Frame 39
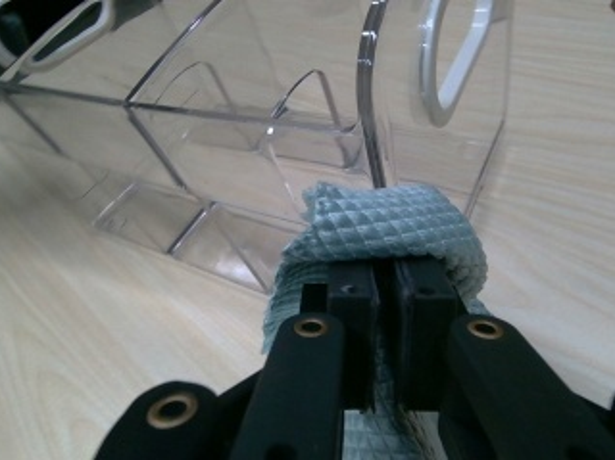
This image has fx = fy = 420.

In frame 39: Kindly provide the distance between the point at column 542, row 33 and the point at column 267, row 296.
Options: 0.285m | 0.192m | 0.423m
0.285m
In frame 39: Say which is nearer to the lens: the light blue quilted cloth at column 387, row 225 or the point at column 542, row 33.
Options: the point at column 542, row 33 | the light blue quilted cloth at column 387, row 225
the light blue quilted cloth at column 387, row 225
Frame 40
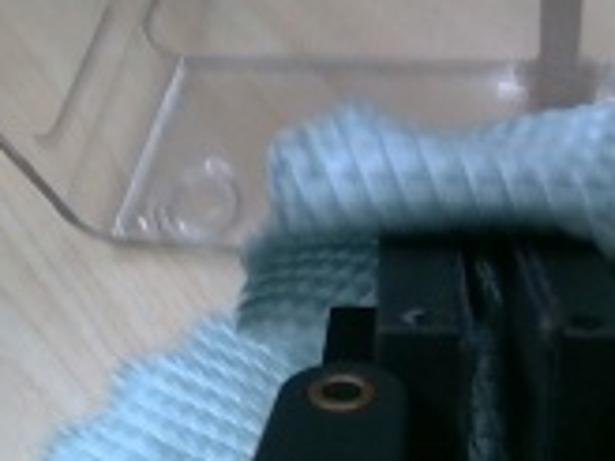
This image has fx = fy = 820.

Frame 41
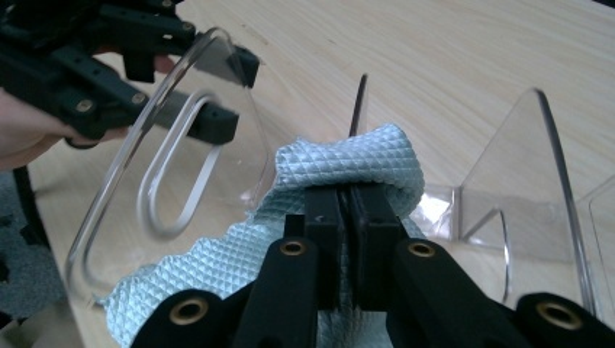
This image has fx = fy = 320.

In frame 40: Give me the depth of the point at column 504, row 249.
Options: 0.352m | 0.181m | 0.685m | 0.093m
0.093m
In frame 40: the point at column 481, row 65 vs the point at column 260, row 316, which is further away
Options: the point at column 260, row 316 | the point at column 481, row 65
the point at column 481, row 65
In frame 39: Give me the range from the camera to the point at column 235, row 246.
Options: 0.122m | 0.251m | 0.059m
0.251m
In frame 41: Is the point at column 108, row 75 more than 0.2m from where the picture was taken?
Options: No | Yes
No
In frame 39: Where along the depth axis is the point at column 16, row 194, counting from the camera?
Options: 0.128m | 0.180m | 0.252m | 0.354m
0.354m
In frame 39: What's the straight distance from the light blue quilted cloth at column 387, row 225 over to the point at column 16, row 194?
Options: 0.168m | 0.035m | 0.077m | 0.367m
0.367m
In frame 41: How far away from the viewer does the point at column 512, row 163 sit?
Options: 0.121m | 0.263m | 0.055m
0.263m
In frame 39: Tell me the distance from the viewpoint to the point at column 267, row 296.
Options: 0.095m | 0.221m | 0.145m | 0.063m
0.221m
